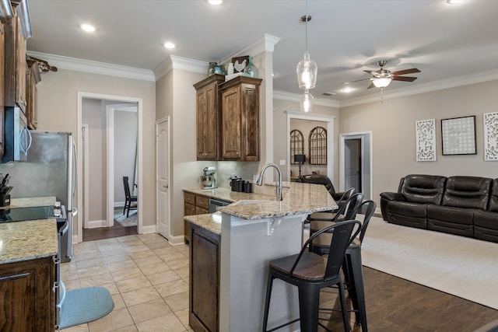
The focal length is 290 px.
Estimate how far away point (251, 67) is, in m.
3.934
